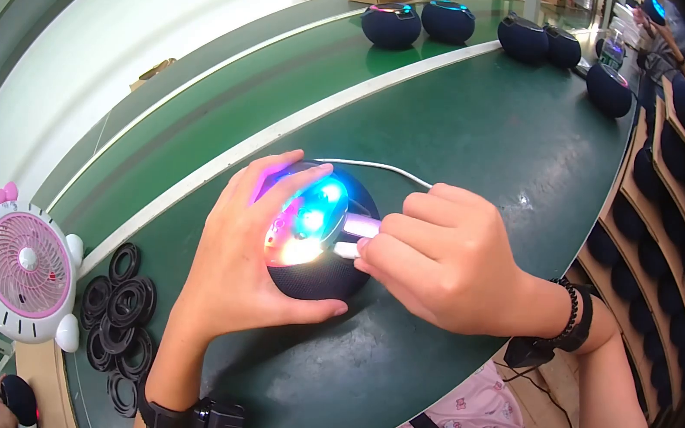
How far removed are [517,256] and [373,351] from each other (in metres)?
0.19

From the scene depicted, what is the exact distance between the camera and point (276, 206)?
17.3cm

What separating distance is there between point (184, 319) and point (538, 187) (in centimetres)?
41.0

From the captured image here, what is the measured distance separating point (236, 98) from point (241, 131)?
0.282 ft

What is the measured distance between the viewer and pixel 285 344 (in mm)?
236

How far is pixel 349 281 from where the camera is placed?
191 mm

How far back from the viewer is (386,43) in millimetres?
537

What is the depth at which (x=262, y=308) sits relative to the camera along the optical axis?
15.9 cm

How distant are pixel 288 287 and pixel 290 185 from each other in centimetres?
7.0

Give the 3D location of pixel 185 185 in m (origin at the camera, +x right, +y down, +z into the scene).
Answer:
(-0.249, -0.046, 0.372)

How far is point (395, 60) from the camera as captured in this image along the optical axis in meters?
0.56

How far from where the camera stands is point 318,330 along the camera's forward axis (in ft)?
0.80

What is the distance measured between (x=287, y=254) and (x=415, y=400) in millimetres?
179

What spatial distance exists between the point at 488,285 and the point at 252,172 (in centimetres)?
17.4

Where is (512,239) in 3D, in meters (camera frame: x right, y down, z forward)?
(0.195, 0.028, 0.260)

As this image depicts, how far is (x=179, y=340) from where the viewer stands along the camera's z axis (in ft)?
0.46

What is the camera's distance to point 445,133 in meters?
0.35

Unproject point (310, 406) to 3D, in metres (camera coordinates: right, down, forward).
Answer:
(-0.027, 0.180, 0.200)
